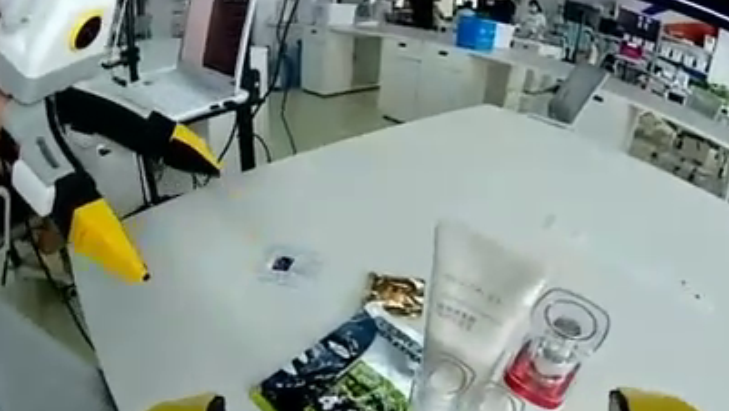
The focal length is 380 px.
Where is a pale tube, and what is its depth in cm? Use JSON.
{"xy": [486, 286], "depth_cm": 18.3}
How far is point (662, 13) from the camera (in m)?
4.068
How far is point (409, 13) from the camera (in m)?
4.527
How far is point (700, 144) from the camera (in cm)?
305.1
